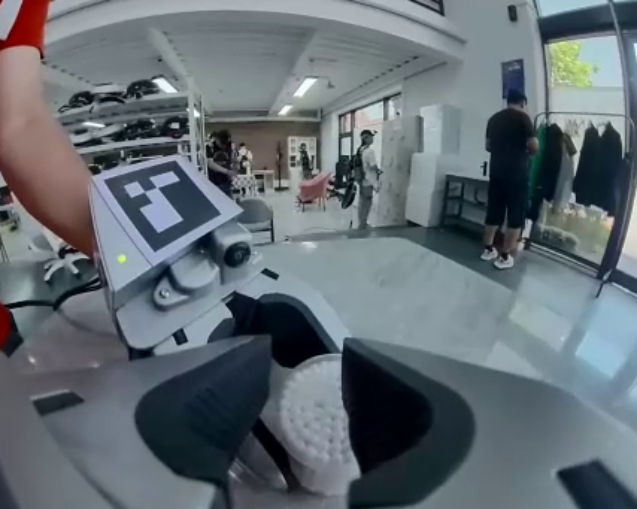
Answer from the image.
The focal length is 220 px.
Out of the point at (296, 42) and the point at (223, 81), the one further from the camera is the point at (223, 81).
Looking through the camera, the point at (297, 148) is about 4.30 meters away.
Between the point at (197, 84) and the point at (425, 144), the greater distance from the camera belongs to the point at (197, 84).
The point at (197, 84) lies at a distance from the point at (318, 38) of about 2.83 meters.
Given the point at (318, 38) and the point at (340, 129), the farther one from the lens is the point at (340, 129).
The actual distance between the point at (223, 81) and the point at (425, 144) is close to 3.68 meters.
